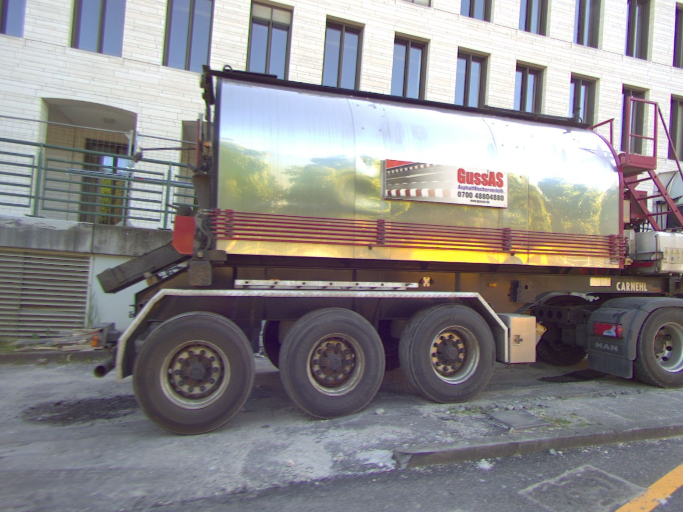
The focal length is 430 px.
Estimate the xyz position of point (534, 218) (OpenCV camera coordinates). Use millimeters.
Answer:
(2323, -438, 5140)

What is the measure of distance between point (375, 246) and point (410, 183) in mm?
746

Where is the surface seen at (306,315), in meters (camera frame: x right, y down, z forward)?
(-0.33, 0.54, 4.10)

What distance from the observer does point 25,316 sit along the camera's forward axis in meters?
7.14

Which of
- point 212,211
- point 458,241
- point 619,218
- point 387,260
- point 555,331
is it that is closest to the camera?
point 212,211

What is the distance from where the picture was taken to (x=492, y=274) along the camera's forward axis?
5.34 m

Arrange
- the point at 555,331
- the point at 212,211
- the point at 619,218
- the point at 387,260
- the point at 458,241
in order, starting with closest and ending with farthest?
the point at 212,211
the point at 458,241
the point at 387,260
the point at 619,218
the point at 555,331

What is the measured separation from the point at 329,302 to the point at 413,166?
168 centimetres

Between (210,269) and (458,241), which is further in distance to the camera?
(458,241)

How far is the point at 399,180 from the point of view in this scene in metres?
4.56

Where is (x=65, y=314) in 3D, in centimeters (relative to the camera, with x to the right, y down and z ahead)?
(-464, 95, 734)

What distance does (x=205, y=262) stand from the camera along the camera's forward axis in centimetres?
383

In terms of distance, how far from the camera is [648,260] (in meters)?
5.60

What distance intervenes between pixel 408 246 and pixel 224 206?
1938 mm

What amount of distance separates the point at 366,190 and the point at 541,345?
14.4ft

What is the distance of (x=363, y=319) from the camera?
429 centimetres

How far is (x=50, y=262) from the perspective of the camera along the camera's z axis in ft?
23.9

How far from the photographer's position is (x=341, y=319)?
4.24 metres

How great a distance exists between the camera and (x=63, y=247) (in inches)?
283

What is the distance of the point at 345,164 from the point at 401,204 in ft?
2.47

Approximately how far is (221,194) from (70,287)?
4.83 m

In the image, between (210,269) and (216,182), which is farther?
(210,269)

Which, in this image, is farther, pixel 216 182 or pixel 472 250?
pixel 472 250
